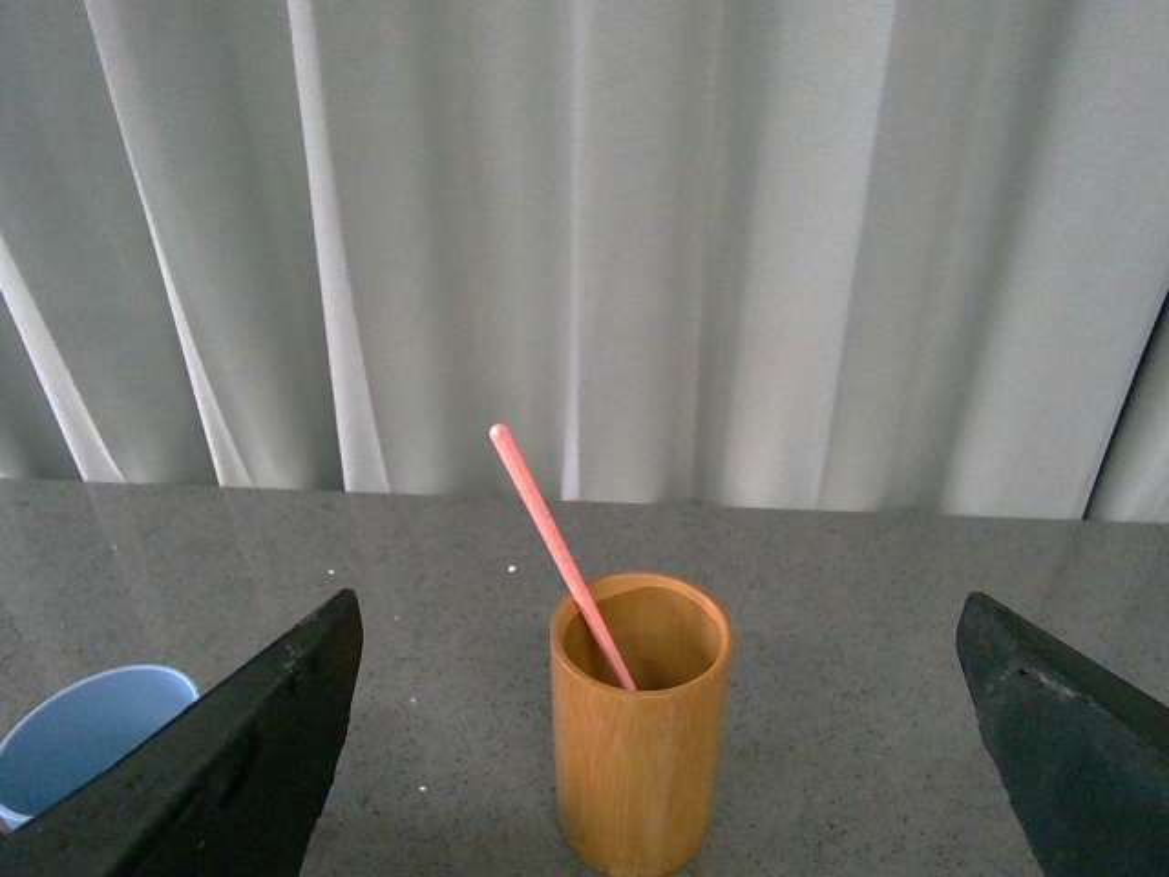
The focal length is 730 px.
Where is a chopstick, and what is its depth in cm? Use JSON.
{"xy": [559, 550], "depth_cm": 33.3}
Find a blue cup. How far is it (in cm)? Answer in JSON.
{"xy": [81, 740], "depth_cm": 33.1}
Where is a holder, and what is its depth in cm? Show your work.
Location: (638, 733)
Edges: (554, 724), (720, 724)
Size in the image = 720 - 554 = 166 px
Physical size ~ 7.4 cm
Distance = focal length * physical size / size in the image = 730 * 7.4 / 166 = 32.5 cm
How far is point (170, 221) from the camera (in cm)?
52.8
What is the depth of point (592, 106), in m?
0.480
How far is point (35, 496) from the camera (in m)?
0.666
